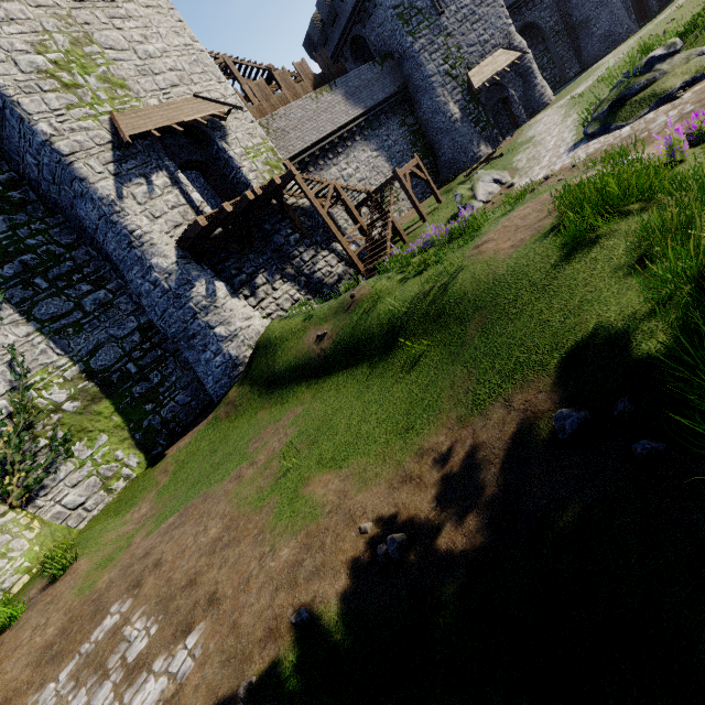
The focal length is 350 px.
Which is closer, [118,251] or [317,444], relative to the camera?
[317,444]

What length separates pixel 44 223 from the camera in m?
13.6

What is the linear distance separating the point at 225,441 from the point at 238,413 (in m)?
1.23

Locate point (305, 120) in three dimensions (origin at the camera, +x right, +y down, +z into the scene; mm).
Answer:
(-2990, -14811, 22516)

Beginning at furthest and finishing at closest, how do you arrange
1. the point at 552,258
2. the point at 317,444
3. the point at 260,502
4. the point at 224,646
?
1. the point at 317,444
2. the point at 260,502
3. the point at 552,258
4. the point at 224,646

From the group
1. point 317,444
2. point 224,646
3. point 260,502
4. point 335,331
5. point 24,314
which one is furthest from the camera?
point 24,314

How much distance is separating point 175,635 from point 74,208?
582 inches

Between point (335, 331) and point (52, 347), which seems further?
point (52, 347)

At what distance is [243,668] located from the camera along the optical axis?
13.2 feet

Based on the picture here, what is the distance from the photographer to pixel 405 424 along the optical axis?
619 centimetres

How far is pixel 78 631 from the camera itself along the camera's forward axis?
6859 millimetres

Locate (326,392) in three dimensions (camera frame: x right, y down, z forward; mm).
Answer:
(-723, 1124, 9852)

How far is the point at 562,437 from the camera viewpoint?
3.34 meters

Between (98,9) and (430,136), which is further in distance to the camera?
(430,136)

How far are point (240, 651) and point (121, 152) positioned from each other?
52.6ft

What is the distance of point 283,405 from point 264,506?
14.8 ft

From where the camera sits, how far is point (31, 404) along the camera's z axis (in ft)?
39.0

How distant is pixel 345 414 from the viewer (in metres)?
8.11

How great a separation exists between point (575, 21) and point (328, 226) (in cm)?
3667

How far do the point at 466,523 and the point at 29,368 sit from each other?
49.8 ft

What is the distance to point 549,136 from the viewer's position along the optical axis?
752 inches

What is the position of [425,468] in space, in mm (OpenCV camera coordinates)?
(1030, 1634, 4957)

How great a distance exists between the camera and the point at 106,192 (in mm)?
12531
